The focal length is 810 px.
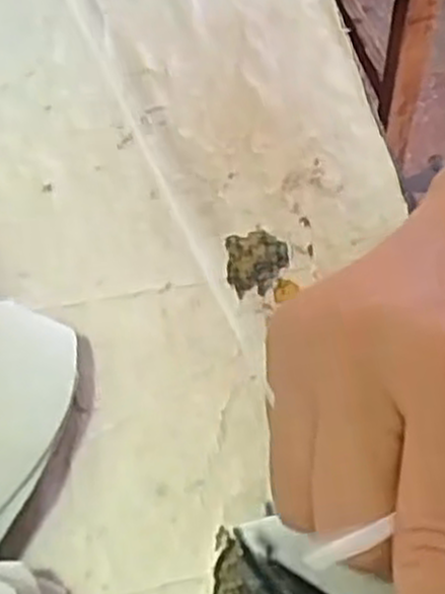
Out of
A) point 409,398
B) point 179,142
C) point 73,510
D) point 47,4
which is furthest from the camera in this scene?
point 47,4

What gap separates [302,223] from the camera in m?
0.339

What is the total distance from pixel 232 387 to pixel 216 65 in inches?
6.45

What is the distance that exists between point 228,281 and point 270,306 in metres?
0.020

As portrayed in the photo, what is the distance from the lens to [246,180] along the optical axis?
0.350 metres

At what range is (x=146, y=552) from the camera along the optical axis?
0.926 feet

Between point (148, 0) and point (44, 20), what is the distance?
53mm

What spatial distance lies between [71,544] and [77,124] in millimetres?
176

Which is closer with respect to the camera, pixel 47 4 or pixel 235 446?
pixel 235 446

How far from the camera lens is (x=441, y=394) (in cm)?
19.3

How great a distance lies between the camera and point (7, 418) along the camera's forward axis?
0.289 metres

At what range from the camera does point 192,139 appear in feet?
1.187

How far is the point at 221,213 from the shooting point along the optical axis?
0.343 m

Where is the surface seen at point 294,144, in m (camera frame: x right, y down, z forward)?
(0.032, -0.068, 0.359)

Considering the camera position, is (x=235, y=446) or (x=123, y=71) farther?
(x=123, y=71)

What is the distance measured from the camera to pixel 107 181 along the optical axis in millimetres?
353

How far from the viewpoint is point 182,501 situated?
28.9 centimetres

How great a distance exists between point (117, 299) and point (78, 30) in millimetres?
149

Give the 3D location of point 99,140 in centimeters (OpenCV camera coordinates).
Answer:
(-5.4, -7.0, 36.3)

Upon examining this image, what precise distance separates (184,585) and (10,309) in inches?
4.42

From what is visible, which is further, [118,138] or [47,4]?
[47,4]

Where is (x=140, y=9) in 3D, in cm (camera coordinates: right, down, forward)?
(-4.3, -14.6, 40.4)

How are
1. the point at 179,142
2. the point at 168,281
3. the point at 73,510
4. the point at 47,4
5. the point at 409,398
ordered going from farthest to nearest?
the point at 47,4 → the point at 179,142 → the point at 168,281 → the point at 73,510 → the point at 409,398
